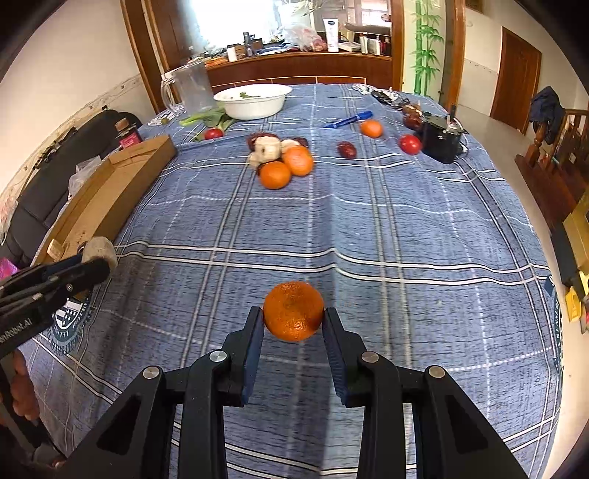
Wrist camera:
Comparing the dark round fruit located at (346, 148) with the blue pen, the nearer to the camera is the dark round fruit.
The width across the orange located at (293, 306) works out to thirty-one millimetres.
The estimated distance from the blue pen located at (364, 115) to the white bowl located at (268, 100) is one hundred seventy-five millimetres.
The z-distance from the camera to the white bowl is three hundred thirty-two millimetres.
